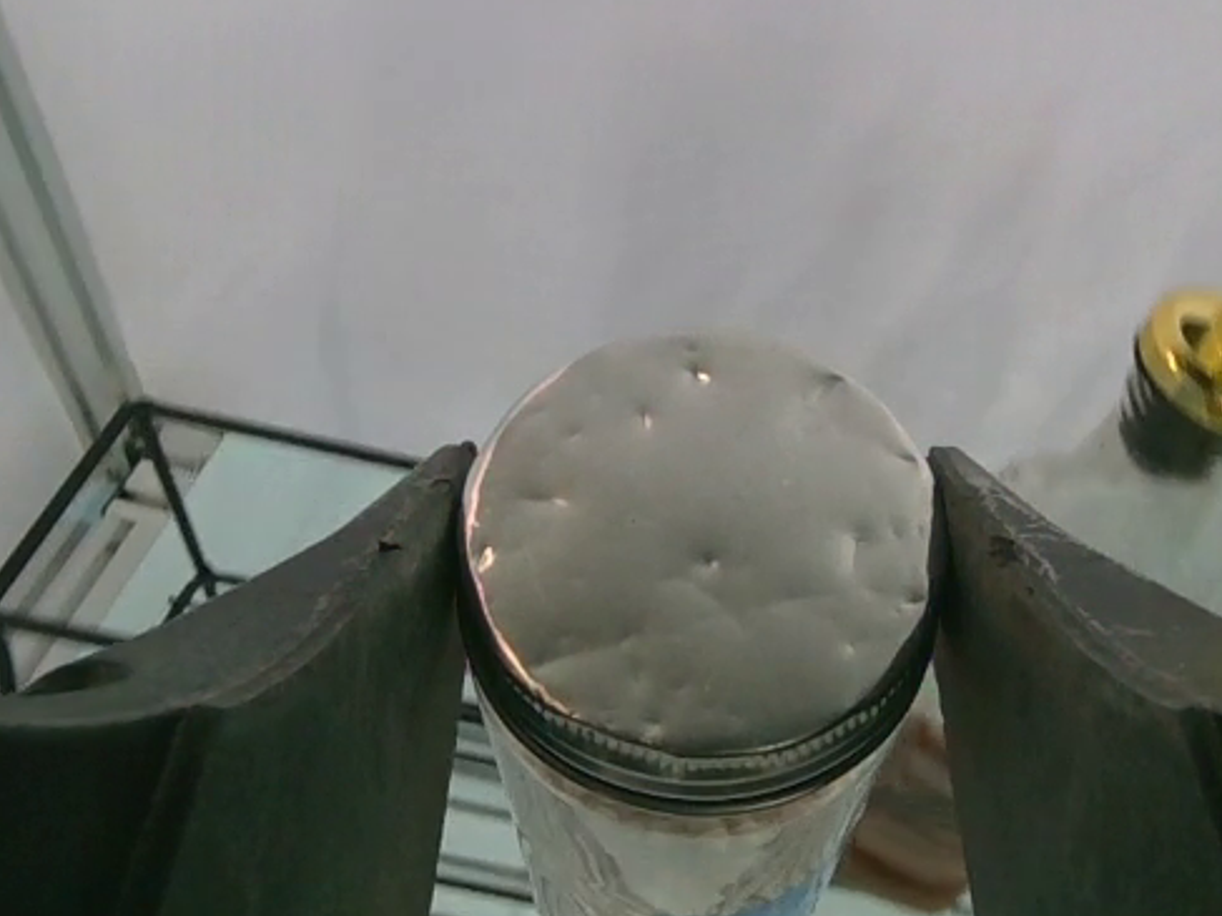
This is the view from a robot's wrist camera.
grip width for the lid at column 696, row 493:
5 cm
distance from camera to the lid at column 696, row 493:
13 cm
